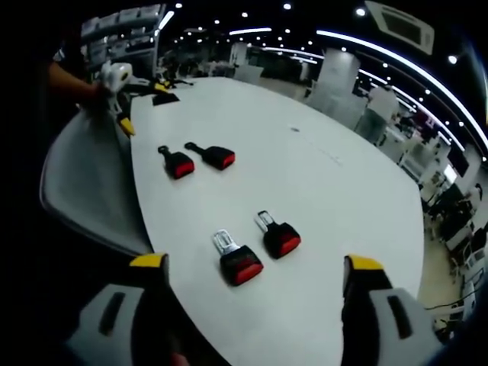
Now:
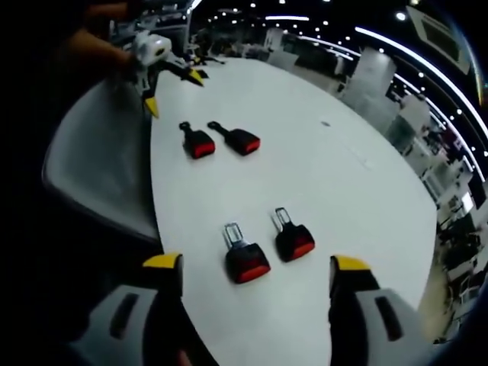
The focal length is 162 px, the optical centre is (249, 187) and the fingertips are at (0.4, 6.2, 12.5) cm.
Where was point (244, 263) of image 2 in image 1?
[238, 266]
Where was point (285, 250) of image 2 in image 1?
[273, 248]
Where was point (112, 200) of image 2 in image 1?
[106, 220]
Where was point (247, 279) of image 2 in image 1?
[243, 280]
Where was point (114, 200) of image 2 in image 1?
[108, 220]
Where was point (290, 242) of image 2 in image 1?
[276, 240]
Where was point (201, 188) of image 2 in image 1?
[186, 204]
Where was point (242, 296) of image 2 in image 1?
[241, 297]
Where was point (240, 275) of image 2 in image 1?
[236, 277]
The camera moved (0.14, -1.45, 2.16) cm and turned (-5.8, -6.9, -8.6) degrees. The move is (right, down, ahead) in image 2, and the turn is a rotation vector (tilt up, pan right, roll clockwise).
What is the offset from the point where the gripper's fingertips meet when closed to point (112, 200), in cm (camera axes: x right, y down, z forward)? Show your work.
Match in image 1: (106, 220)
Lens distortion: too large to triangulate
Depth by eye ≈ 14.9 cm
Right of the camera ≈ -17.3 cm
Down from the camera ≈ 1.7 cm
Offset = (right, down, depth) - fingertips = (-17.3, 1.7, 14.9) - (0.4, 6.2, 12.5) = (-17.7, -4.5, 2.4) cm
Between the fingers? no
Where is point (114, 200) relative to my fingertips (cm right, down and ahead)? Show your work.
Match in image 1: (108, 220)
Lens distortion: too large to triangulate
Depth by eye ≈ 15.5 cm
Right of the camera ≈ -17.5 cm
Down from the camera ≈ 1.7 cm
Offset = (right, down, depth) - fingertips = (-17.5, 1.7, 15.5) - (0.4, 6.2, 12.5) = (-17.9, -4.5, 3.0) cm
Between the fingers? no
